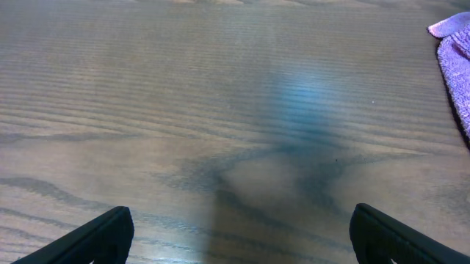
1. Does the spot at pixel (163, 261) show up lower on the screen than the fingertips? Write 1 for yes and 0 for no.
1.
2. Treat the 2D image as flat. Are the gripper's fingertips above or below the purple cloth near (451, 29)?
Below.
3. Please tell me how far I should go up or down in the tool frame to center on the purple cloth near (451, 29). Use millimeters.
60 millimeters up.
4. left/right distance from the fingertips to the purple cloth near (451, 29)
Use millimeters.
229 millimeters right.
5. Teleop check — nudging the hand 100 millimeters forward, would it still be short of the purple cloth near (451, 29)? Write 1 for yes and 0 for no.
1
